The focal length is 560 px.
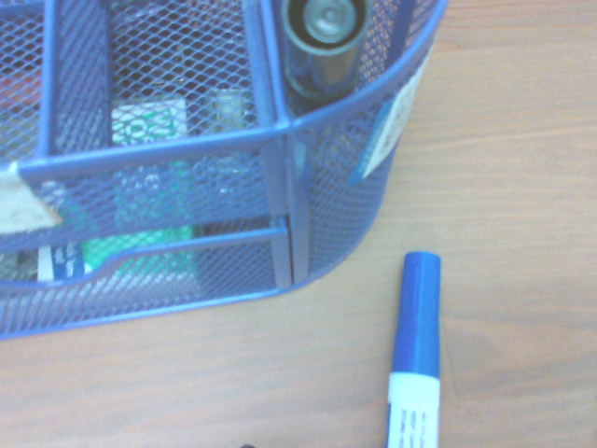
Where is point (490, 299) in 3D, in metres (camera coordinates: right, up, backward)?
(0.068, -0.029, -0.204)

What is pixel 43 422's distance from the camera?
0.188 m

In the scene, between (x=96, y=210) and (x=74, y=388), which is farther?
(x=74, y=388)

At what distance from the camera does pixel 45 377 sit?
0.194 metres

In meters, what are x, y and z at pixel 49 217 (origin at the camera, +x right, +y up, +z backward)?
(-0.054, 0.000, -0.124)

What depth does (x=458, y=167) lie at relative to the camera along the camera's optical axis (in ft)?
0.734

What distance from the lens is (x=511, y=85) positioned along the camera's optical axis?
0.780 feet

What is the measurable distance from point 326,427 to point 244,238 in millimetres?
78

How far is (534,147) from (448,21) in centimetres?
6.9

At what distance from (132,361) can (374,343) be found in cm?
8.4

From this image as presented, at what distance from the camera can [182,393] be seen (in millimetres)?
192

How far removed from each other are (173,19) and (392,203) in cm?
12.1

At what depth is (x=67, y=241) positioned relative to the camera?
0.137 metres

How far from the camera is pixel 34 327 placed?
0.194 m

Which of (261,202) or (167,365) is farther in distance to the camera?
(167,365)

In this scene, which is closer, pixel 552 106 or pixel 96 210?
pixel 96 210

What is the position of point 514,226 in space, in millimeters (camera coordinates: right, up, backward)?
(81, -3, -214)

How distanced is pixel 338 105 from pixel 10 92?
7.24 inches

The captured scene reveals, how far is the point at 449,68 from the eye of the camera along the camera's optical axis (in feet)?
0.792

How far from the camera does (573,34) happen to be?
0.810ft

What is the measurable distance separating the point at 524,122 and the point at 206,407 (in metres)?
0.164
